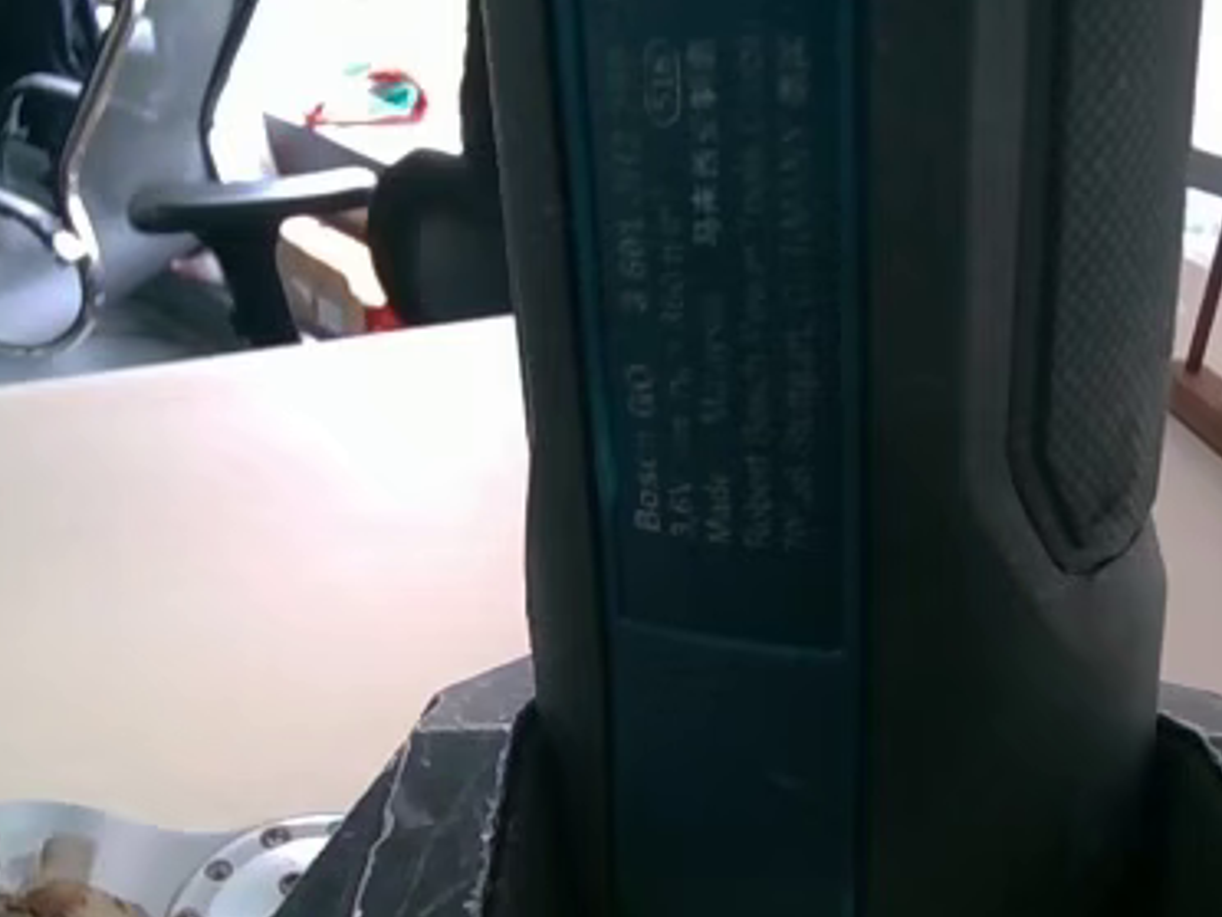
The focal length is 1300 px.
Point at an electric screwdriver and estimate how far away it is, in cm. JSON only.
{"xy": [842, 37], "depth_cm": 5.6}
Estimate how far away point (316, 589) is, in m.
0.46
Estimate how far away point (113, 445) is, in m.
0.55
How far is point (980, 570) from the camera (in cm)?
6.3
